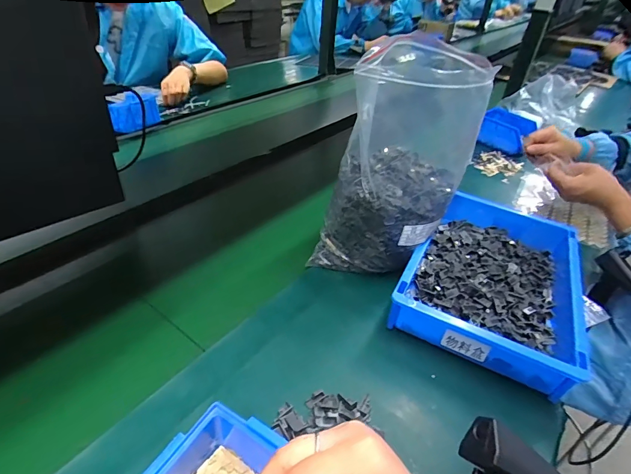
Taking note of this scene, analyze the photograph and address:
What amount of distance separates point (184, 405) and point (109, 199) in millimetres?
401

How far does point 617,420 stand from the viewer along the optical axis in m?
0.710

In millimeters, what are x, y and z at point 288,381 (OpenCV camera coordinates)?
(-30, 162, 426)

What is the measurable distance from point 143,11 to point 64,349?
120.9 centimetres

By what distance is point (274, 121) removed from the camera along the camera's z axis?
53.75 inches

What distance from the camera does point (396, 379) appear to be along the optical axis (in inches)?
17.34

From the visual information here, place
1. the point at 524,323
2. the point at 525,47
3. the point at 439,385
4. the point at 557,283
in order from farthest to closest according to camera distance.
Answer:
the point at 525,47, the point at 557,283, the point at 524,323, the point at 439,385

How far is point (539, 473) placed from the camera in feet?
0.794

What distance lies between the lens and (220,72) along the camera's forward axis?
132.7 cm

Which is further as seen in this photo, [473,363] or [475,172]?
[475,172]

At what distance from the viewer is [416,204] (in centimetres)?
49.0

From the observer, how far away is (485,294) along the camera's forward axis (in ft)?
1.684

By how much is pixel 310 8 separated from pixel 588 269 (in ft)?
6.446

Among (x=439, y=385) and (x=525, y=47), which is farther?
(x=525, y=47)

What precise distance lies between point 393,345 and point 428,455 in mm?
129

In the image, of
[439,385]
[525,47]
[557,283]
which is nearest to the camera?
[439,385]

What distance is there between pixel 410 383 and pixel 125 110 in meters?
0.893

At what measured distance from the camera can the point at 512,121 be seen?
954mm

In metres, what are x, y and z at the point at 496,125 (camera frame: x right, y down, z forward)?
(0.478, -0.294, 0.997)

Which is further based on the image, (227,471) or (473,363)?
(473,363)

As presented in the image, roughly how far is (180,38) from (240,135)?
14.79 inches

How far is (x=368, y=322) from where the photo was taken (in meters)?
0.503

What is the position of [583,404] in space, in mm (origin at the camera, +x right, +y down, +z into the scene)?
(527, 330, 745)
